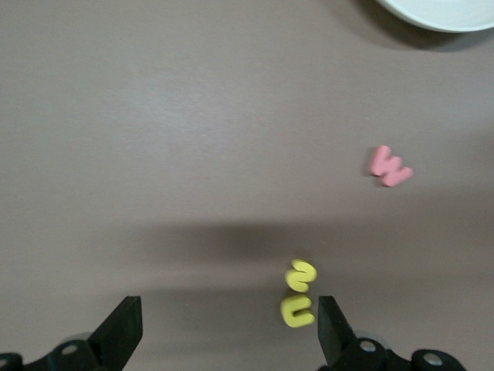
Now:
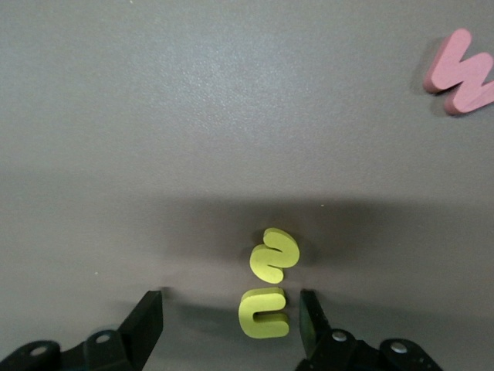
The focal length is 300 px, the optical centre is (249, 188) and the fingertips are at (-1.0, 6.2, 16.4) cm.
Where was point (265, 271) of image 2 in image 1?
[296, 285]
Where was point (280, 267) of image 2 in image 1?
[305, 281]
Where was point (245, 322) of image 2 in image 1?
[287, 317]
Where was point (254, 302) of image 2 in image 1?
[292, 305]
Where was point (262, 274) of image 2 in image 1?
[294, 287]
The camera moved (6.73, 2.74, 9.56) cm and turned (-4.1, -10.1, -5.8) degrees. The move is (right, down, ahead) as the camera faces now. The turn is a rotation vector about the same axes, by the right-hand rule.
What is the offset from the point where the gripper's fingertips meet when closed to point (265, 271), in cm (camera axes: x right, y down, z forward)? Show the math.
In image 1: (296, 285)
Lens distortion: small
Corrected for the turn = (296, 285) rotated by (4.1, 10.1, 5.8) degrees = (341, 272)
Shift in x = 341 - 265 = 76 px
Pixels from centre = 341 - 249 = 92 px
Depth = (focal length * move right - pixels from centre * move ahead) / shift = (300 * 6.73 - 92 * 9.56) / 76 = (2019 - 879.52) / 76 = 1139.48 / 76 = 15.0 cm
Right of the camera = (x - centre x) * depth / focal length = (265 - 249) * 15.0 / 300 = 0.8 cm
Down from the camera = (y - centre y) * depth / focal length = (271 - 188) * 15.0 / 300 = 4.2 cm
From the fingertips = (right, down, depth) - fingertips = (0.8, 4.2, 15.0) - (-1.0, 6.2, 16.4) = (1.8, -2.0, -1.4) cm
Between the fingers? no
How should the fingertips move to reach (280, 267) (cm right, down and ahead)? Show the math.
In image 1: (305, 281)
Lens distortion: small
Corrected for the turn = (305, 281) rotated by (4.1, 10.1, 5.8) degrees = (351, 270)
Shift in x = 351 - 280 = 71 px
Pixels from centre = 351 - 249 = 102 px
Depth = (focal length * move right - pixels from centre * move ahead) / shift = (300 * 6.73 - 102 * 9.56) / 71 = (2019 - 975.12) / 71 = 1043.88 / 71 = 14.7 cm
Right of the camera = (x - centre x) * depth / focal length = (280 - 249) * 14.7 / 300 = 1.5 cm
Down from the camera = (y - centre y) * depth / focal length = (267 - 188) * 14.7 / 300 = 3.9 cm
From the fingertips = (right, down, depth) - fingertips = (1.5, 3.9, 14.7) - (-1.0, 6.2, 16.4) = (2.5, -2.3, -1.7) cm
Between the fingers? no
